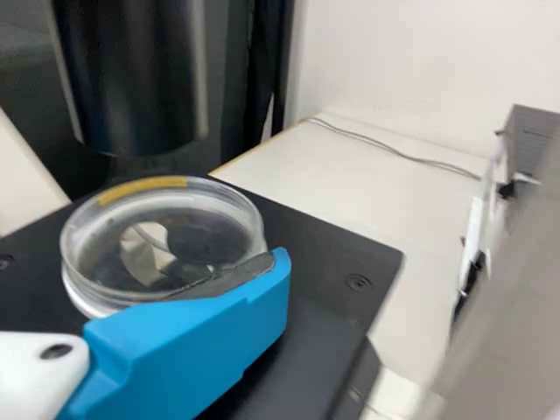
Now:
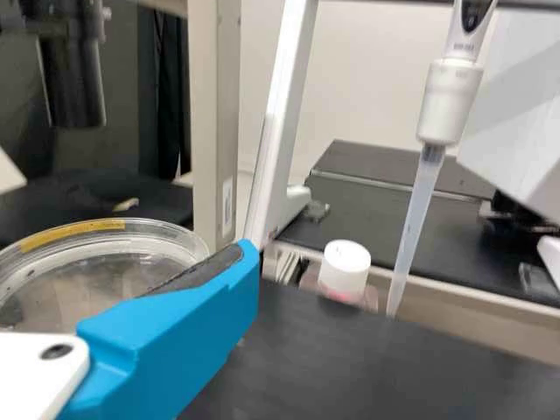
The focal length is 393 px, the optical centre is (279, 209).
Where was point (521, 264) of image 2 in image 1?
out of view
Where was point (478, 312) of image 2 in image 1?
out of view
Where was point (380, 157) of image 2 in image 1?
out of view
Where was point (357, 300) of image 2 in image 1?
out of view
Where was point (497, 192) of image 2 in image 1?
out of view
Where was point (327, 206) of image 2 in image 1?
out of view
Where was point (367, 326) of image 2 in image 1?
out of view
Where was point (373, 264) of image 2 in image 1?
out of view
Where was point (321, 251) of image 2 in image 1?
out of view
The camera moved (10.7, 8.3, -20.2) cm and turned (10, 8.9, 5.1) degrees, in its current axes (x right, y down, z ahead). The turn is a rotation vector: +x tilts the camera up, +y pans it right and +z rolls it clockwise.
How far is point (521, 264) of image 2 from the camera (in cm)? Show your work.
Match in image 1: out of view, so can't triangulate
Depth ≈ 39.0 cm
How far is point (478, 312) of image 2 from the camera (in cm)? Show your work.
Match in image 1: out of view, so can't triangulate
Depth ≈ 33.8 cm
